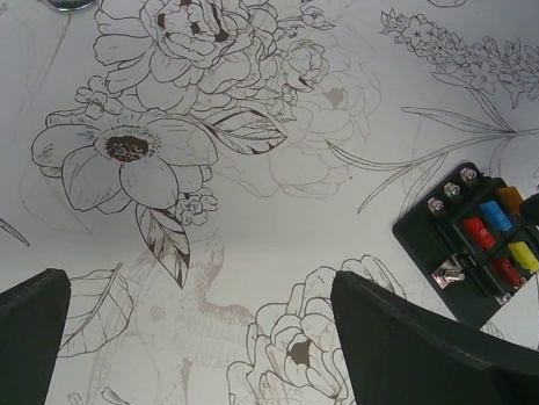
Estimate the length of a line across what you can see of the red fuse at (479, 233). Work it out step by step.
Real span ≈ 2.2 cm
Opposite edges: (468, 218), (491, 247)
Span in pixels = sqrt((491 - 468)^2 + (247 - 218)^2) = 37 px
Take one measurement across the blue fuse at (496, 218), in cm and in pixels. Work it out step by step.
Real span ≈ 2.1 cm
Opposite edges: (485, 203), (506, 231)
Span in pixels = sqrt((506 - 485)^2 + (231 - 203)^2) = 35 px
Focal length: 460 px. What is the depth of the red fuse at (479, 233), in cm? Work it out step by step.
Distance from the camera = focal length * real span / span in pixels = 460 * 2.2 / 37 = 27.4 cm
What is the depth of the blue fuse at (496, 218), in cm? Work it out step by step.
Distance from the camera = focal length * real span / span in pixels = 460 * 2.1 / 35 = 27.6 cm
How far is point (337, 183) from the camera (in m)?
0.27
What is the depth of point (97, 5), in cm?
25.2
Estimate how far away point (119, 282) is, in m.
0.25
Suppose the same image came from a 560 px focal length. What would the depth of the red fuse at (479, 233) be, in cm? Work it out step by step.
Distance from the camera = focal length * real span / span in pixels = 560 * 2.2 / 37 = 33.3 cm
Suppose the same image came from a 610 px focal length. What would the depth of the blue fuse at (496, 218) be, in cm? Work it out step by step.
Distance from the camera = focal length * real span / span in pixels = 610 * 2.1 / 35 = 36.6 cm
